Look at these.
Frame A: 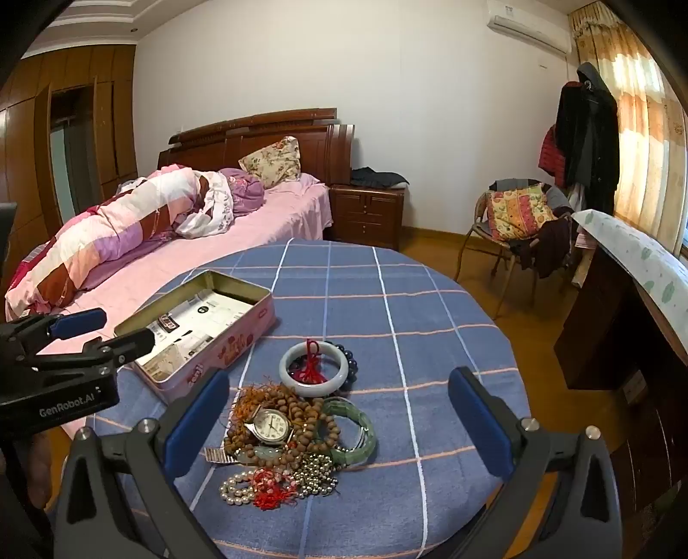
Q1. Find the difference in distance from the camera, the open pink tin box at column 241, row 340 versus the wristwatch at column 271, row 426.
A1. 9cm.

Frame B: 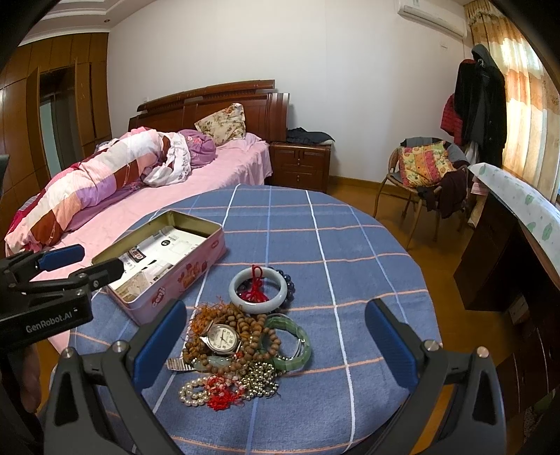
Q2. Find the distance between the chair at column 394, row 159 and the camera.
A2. It's about 133cm away.

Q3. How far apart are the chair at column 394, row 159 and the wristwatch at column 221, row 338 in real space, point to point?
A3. About 163cm, straight-line.

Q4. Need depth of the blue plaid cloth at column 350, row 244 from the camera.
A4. Maybe 36cm.

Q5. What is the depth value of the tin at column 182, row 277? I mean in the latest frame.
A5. It's 28cm away.

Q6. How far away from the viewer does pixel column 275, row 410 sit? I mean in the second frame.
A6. Looks like 15cm.

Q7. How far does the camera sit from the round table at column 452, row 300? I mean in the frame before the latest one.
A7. I'd say 40cm.

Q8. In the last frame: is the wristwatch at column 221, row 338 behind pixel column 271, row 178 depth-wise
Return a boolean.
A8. False

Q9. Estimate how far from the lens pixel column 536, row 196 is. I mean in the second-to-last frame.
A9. 113cm from the camera.

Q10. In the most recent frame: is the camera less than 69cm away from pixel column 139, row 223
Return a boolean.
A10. True

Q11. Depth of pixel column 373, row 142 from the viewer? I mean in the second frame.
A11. About 184cm.

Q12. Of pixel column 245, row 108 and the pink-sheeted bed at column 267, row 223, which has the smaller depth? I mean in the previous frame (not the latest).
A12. The pink-sheeted bed at column 267, row 223 is nearer.

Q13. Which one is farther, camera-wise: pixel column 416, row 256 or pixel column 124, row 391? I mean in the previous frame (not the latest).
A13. Pixel column 416, row 256, I'd say.

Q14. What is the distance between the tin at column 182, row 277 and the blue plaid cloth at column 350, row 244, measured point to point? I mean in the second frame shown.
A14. Straight line: 28cm.

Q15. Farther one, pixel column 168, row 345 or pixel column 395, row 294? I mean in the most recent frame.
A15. Farther: pixel column 395, row 294

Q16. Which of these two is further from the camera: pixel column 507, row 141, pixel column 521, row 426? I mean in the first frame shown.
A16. That's pixel column 507, row 141.

